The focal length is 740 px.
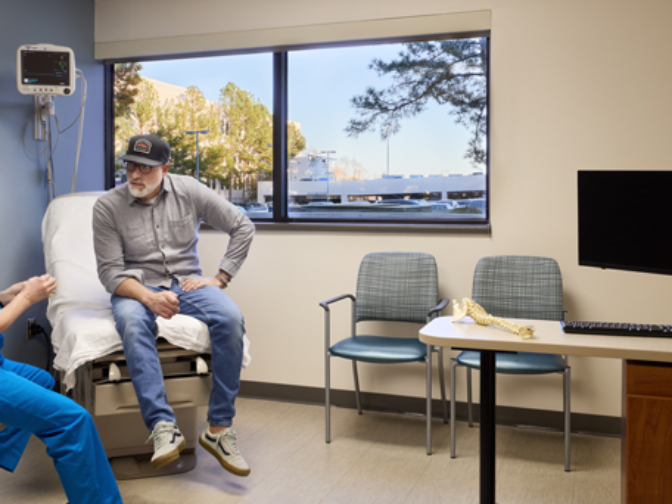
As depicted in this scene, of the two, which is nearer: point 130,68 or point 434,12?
point 434,12

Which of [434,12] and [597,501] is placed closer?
[597,501]

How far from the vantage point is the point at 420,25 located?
4.03 metres

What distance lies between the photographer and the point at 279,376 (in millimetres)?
4471

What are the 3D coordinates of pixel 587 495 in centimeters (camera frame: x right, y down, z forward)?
(100, 98, 313)

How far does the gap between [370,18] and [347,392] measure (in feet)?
6.96

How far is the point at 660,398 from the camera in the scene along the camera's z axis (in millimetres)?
2180

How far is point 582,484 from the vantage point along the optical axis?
325 centimetres

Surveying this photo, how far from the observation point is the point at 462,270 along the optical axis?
4080mm

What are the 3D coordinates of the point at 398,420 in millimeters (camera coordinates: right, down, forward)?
(332, 908, 4107)

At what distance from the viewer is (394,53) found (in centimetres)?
422

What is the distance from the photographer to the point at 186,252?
11.5 ft

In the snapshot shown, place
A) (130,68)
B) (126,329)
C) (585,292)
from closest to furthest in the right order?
(126,329) → (585,292) → (130,68)

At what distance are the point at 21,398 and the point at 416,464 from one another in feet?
6.11

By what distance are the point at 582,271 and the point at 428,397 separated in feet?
3.40

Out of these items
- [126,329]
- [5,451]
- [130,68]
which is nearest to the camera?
[5,451]

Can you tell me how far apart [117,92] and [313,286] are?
1.89 metres

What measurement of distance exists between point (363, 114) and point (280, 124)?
0.52m

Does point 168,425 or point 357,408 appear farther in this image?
point 357,408

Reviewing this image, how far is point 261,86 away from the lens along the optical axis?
4511 millimetres

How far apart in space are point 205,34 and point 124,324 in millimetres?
2186

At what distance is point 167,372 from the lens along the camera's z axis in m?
3.14

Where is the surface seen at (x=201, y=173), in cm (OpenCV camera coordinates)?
(-86, -50, 467)
